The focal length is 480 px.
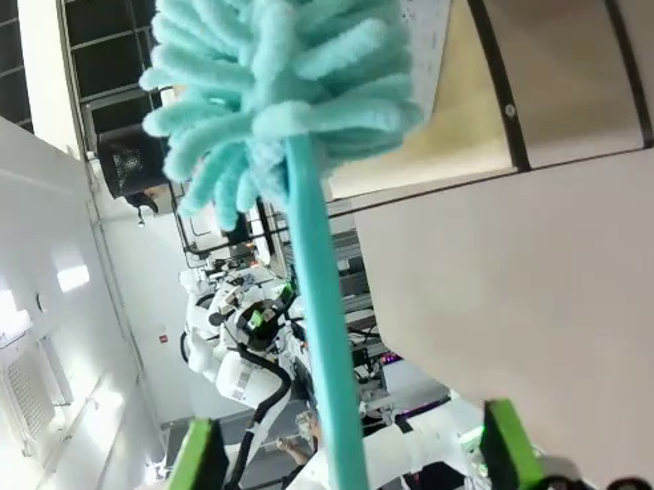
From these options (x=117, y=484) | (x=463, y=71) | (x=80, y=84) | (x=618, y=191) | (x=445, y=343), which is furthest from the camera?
(x=80, y=84)

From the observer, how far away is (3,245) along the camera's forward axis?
2.77m

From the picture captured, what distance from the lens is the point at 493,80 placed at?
0.28 m

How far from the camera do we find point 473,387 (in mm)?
725

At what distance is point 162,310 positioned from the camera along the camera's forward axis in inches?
228.31

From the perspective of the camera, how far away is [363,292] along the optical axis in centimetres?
267.1

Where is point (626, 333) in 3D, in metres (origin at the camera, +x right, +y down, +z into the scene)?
(0.289, 0.078, 0.397)

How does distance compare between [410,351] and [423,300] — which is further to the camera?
[410,351]

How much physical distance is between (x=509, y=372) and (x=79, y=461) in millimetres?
3406

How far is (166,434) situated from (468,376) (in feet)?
19.27

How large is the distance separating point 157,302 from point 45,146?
246.0cm

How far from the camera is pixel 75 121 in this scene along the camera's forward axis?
5063 millimetres

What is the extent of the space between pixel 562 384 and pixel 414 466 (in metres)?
0.50

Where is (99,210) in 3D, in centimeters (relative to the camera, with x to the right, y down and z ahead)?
(-276.2, -46.0, 544.4)

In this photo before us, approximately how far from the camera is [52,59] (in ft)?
15.85

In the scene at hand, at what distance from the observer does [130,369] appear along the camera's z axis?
5.42 metres

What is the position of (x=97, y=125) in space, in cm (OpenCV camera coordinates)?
(-277.8, -152.2, 537.4)

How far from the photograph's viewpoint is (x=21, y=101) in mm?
4793

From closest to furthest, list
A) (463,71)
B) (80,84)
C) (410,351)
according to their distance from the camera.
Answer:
(463,71), (410,351), (80,84)

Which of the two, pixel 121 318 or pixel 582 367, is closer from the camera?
pixel 582 367

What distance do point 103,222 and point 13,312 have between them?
3.02m

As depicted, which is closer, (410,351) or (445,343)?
(445,343)

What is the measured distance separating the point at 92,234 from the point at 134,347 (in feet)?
5.13
